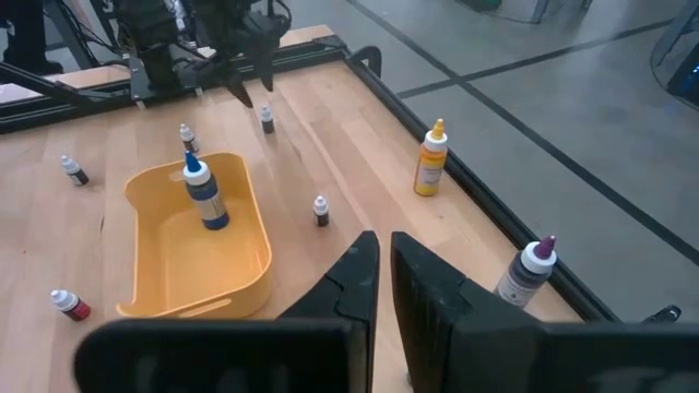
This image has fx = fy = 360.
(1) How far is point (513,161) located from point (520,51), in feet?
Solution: roughly 4.3 feet
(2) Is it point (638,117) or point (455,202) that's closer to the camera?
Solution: Point (455,202) is closer.
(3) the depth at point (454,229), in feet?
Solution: 1.5 feet from the camera.
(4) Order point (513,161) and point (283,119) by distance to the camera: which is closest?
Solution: Point (283,119) is closest.
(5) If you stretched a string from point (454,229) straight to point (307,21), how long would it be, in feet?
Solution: About 10.0 feet.
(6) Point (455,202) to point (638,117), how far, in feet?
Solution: roughly 7.1 feet
